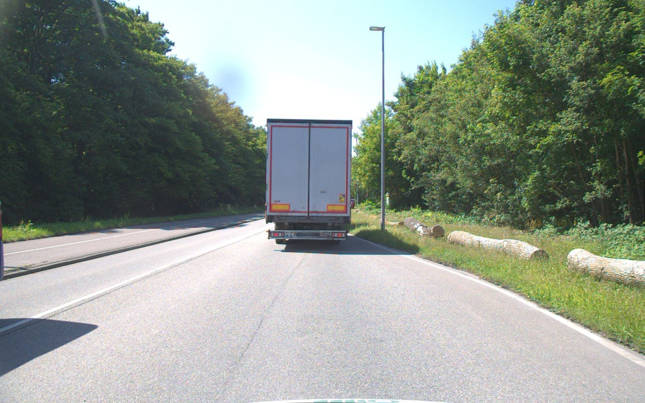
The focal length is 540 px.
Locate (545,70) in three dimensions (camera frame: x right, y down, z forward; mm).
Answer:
(8163, -4574, 20338)

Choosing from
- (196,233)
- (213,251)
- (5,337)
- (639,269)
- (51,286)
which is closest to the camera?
(5,337)

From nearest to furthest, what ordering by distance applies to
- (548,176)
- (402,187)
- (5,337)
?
(5,337) < (548,176) < (402,187)

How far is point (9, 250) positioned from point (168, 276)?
3.78m

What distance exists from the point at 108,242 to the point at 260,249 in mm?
6973

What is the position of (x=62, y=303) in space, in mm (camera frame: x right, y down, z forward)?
(-4002, 1512, 8200)

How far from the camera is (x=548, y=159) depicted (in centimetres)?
2426

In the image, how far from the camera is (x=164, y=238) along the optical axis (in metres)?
22.6

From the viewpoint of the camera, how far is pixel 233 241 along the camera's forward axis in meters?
19.6

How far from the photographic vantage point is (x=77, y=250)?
17.2 meters

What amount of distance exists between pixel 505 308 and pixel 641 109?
10152mm

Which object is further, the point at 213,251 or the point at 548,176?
the point at 548,176

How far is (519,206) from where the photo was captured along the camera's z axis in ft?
73.3

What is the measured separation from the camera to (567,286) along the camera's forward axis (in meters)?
7.90

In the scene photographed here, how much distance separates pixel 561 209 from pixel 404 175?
23.5 metres

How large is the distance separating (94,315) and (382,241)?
13.2 m

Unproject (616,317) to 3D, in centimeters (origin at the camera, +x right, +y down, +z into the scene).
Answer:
(338, 133, 635)

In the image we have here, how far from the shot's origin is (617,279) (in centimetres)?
913

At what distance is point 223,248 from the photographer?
55.9ft

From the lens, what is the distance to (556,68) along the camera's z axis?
1857cm

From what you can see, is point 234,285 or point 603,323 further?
point 234,285

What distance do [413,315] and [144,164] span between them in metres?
35.0

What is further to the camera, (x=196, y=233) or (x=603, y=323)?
(x=196, y=233)
